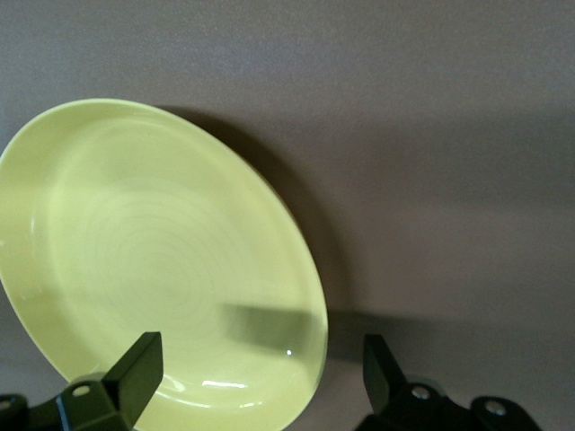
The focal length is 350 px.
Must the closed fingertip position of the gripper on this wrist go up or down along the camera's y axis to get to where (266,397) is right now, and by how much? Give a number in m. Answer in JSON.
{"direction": "down", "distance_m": 0.031}

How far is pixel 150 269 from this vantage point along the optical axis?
0.18 meters

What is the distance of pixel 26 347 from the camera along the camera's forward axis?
0.24 meters

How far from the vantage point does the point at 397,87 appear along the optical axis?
0.388 ft

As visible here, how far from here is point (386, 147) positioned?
0.411 ft

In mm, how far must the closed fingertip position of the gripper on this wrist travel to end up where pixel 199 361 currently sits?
47

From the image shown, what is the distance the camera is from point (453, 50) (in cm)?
11.0

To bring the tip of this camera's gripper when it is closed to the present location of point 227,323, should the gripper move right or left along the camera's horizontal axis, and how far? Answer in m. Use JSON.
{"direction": "left", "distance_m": 0.020}

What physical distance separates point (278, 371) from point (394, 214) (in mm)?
96

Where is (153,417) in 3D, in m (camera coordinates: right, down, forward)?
(-0.080, 0.117, 0.201)

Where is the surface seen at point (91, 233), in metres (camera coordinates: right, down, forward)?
(-0.105, 0.008, 0.182)

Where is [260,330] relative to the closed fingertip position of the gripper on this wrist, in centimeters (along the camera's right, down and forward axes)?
(-0.3, -0.5, 0.2)

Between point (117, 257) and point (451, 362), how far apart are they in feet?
0.55

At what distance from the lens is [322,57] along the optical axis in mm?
122

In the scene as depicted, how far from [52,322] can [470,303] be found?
225 mm

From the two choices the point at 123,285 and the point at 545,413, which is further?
the point at 123,285

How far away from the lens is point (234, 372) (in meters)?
0.18

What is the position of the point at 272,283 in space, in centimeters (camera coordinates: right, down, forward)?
(-0.8, 3.0, 15.5)

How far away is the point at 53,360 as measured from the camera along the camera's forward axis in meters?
0.20

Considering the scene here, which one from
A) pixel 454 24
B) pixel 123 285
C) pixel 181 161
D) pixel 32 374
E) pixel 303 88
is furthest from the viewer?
pixel 32 374

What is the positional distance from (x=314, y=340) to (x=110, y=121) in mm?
131

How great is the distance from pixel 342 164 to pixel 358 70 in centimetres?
3.4

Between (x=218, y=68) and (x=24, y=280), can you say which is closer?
(x=218, y=68)

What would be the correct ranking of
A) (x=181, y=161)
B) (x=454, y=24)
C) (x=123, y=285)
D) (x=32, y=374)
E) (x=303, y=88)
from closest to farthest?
(x=454, y=24) → (x=303, y=88) → (x=181, y=161) → (x=123, y=285) → (x=32, y=374)

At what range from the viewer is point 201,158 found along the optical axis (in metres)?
0.14

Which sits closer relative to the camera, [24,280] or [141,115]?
[141,115]

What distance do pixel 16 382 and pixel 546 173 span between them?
35.0cm
